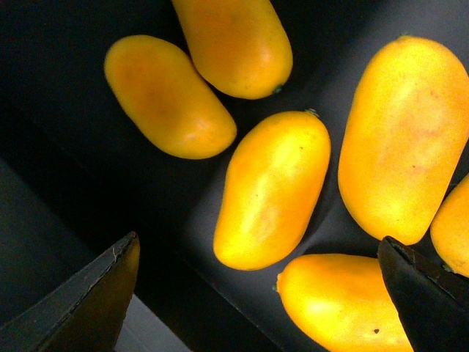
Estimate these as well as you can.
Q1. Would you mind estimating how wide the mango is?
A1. 6.1 centimeters.

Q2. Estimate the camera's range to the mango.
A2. 17.8 centimeters.

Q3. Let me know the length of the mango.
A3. 11.1 centimeters.

